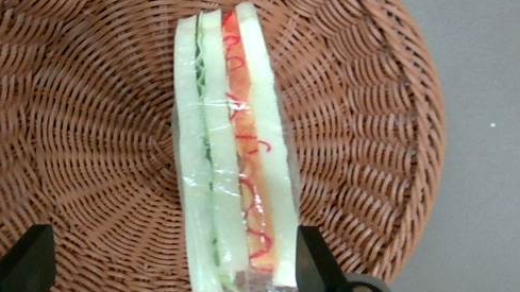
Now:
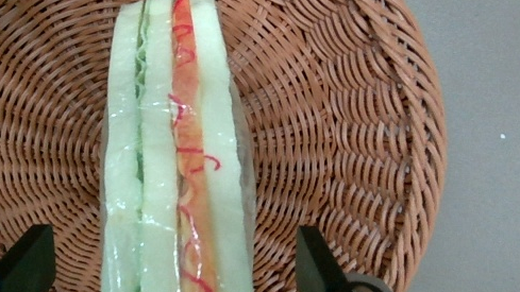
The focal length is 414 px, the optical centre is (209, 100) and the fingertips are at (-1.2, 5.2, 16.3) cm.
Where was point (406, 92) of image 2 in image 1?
[412, 89]
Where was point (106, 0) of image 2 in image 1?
[163, 14]
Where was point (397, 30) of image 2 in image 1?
[405, 39]
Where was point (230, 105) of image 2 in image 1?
[275, 101]
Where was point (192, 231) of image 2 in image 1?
[254, 196]
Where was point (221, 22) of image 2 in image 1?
[262, 33]
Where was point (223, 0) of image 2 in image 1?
[260, 13]
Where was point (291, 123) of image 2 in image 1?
[316, 115]
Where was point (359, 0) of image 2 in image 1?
[375, 16]
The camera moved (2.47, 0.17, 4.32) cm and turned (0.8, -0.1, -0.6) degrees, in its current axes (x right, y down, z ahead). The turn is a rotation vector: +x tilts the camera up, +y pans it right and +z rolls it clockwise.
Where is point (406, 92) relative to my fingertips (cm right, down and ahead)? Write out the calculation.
Same point in image 1: (412, 89)
Lens distortion: small
Without the rotation = (412, 89) rotated by (-0.8, 0.1, 0.6) degrees = (413, 97)
Disparity in x = 413 - 406 = 7 px, too small to triangulate
Depth by eye ≈ 17.9 cm
Right of the camera = (x - centre x) * depth / focal length = (406 - 209) * 17.9 / 414 = 8.5 cm
Down from the camera = (y - centre y) * depth / focal length = (92 - 100) * 17.9 / 414 = -0.3 cm
From the fingertips = (right, down, depth) - fingertips = (8.5, -0.3, 17.9) - (-1.2, 5.2, 16.3) = (9.7, -5.5, 1.6) cm
Would closing now pinch that exact spot? no
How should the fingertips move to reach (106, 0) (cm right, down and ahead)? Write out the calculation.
Same point in image 1: (163, 14)
Lens distortion: small
Without the rotation = (163, 14) rotated by (-0.8, 0.1, 0.6) degrees = (165, 20)
Disparity in x = 165 - 106 = 59 px
Pixels from centre = 165 - 209 = -44 px
Depth = (focal length * move right - pixels from centre * move ahead) / disparity = (414 * 2.47 - (-44) * 4.32) / 59 = (1022.58 - (-190.08)) / 59 = 1212.66 / 59 = 20.6 cm
Right of the camera = (x - centre x) * depth / focal length = (106 - 209) * 20.6 / 414 = -5.1 cm
Down from the camera = (y - centre y) * depth / focal length = (0 - 100) * 20.6 / 414 = -5.0 cm
From the fingertips = (right, down, depth) - fingertips = (-5.1, -5.0, 20.6) - (-1.2, 5.2, 16.3) = (-3.9, -10.2, 4.3) cm
Would closing now pinch that exact spot? no
